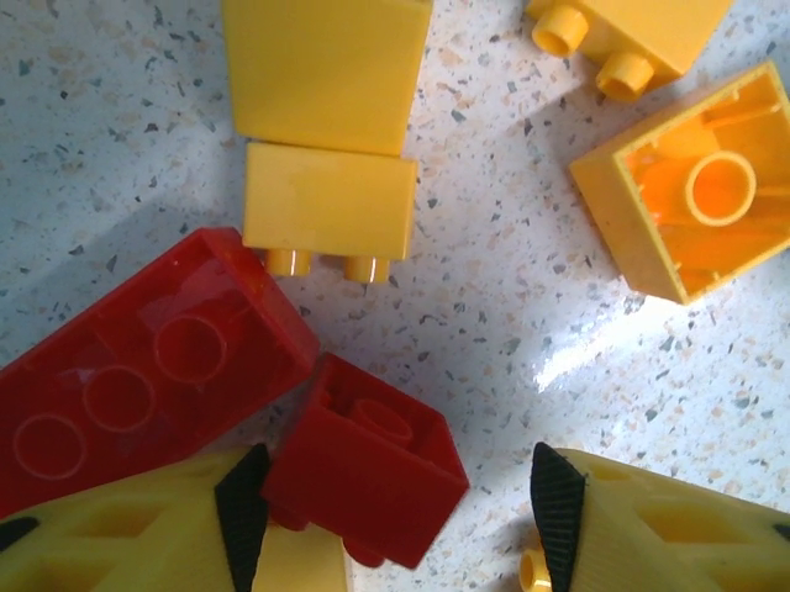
Input: Grasp planning: width of the small red brick at [364, 475]?
Output: 33 mm
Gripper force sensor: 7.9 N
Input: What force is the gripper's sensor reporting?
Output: The gripper's force sensor reports 7.9 N.
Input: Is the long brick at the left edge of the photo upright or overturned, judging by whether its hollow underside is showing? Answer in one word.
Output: Overturned
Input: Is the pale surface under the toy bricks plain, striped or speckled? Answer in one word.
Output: Speckled
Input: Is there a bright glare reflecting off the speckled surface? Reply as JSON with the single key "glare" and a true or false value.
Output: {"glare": true}
